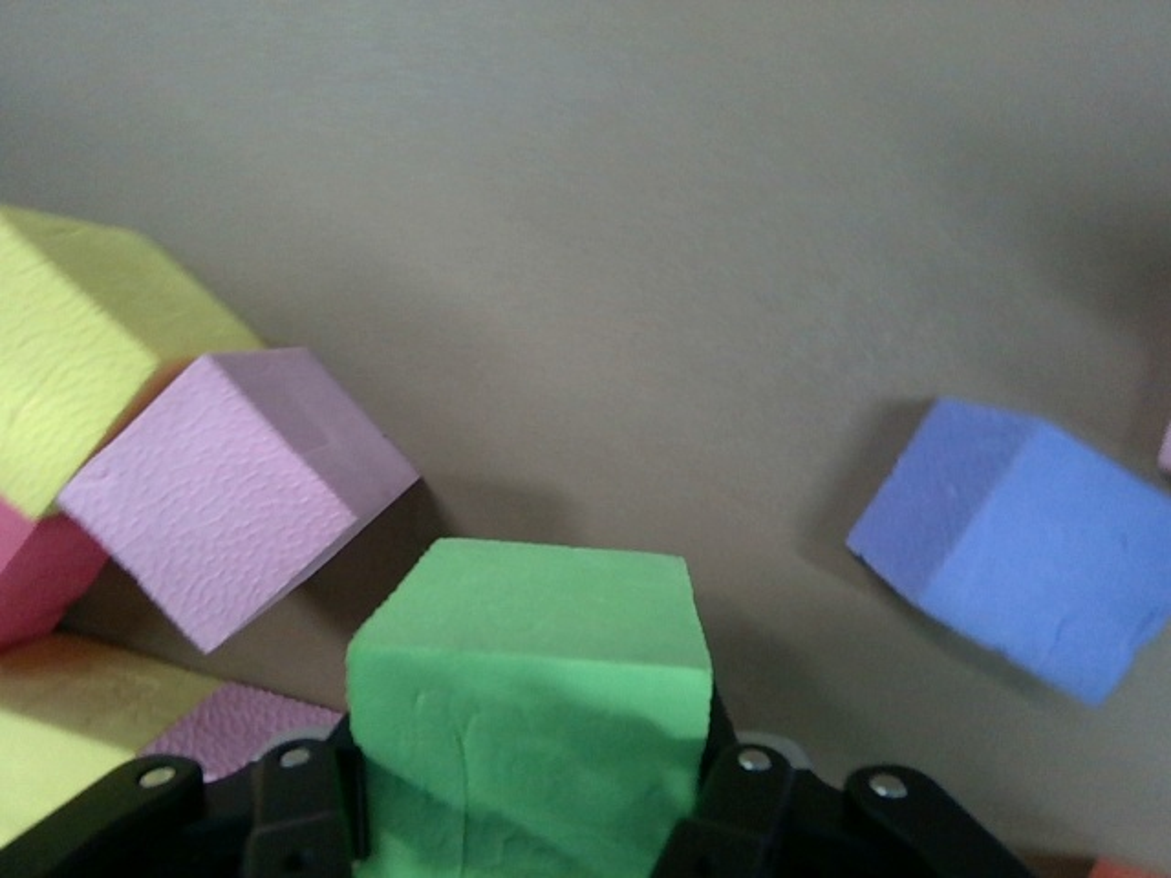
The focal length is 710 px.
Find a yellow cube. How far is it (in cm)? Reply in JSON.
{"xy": [103, 319], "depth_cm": 18.0}
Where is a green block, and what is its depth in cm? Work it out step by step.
Pixel: (531, 681)
Edge pixels: (352, 708), (709, 708)
Span in the image = 709 − 352 = 357 px
Real span ≈ 5.8 cm
Depth = focal length × real span ÷ span in the image = 710 × 5.8 ÷ 357 = 11.5 cm
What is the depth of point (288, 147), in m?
0.23
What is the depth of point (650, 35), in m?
0.22
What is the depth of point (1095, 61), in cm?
22.0
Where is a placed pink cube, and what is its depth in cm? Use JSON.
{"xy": [50, 558], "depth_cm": 21.1}
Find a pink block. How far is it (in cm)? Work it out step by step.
Pixel: (253, 467)
Edge pixels: (133, 575), (342, 388)
Span in the image = √((342 − 133)² + (575 − 388)²) = 280 px
Real span ≈ 8.2 cm
Depth = focal length × real span ÷ span in the image = 710 × 8.2 ÷ 280 = 20.8 cm
